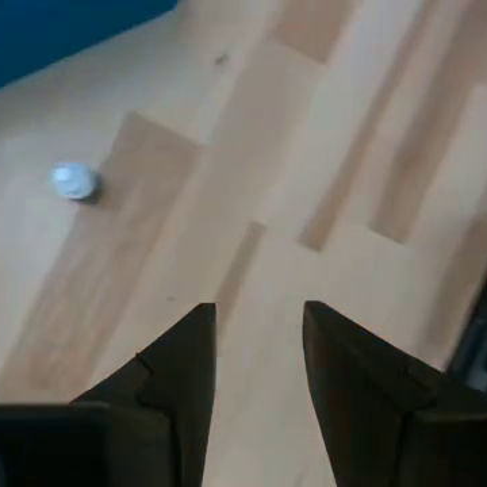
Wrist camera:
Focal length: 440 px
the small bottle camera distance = 20.6 centimeters.
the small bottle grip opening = 2.2 centimeters.
